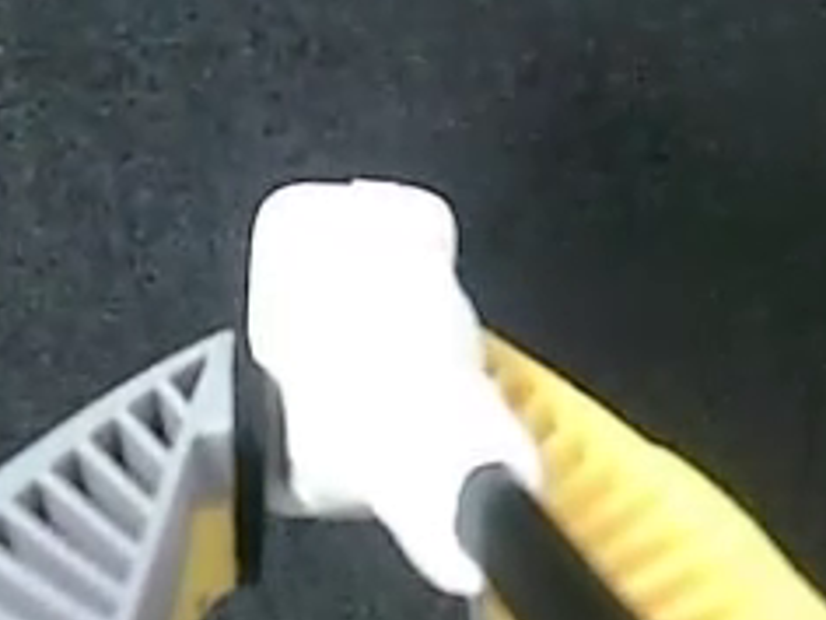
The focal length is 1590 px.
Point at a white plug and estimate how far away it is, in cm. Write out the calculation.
Position in the image: (358, 317)
Endpoints: (284, 423), (479, 355)
Span in pixels = sqrt((479 - 284)^2 + (423 - 355)^2) = 207 px
Real span ≈ 1.6 cm
Depth = focal length * real span / span in pixels = 1590 * 1.6 / 207 = 12.3 cm
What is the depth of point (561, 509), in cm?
10.8
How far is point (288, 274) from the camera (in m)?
0.127
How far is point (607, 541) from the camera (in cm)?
10.4
